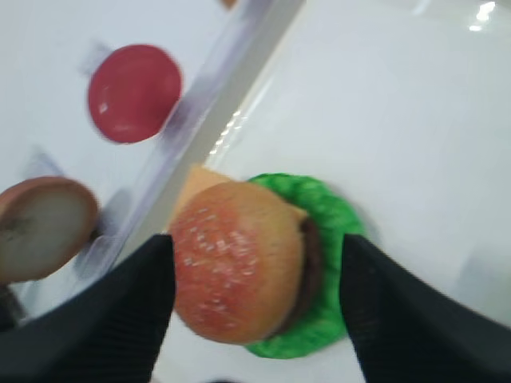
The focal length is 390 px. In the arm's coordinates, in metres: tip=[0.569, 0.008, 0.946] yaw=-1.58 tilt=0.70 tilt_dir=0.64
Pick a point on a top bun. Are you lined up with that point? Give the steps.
Top bun: at (239, 262)
Going straight down, the gripper lands at: (361, 251)
Error right in the image ~ -0.041 m
Error up in the image ~ -0.004 m
Image right, in the arm's axes = (cos(yaw), sin(yaw)) = (cos(-1.58), sin(-1.58)) = (-0.009, -1.000)
Image up, in the arm's axes = (-sin(yaw), cos(yaw)) = (1.000, -0.009)
Move = error right * image right + error up * image up = -0.041 * (-0.009, -1.000) + (-0.004) * (1.000, -0.009) = (-0.004, 0.041) m
Goal = tip + move = (0.569, 0.008) + (-0.004, 0.041) = (0.565, 0.049) m
Length of the move = sqrt((-0.004)**2 + 0.041**2) = 0.041 m
Lined up (within 0.02 m)? 0.041 >= 0.02, so no
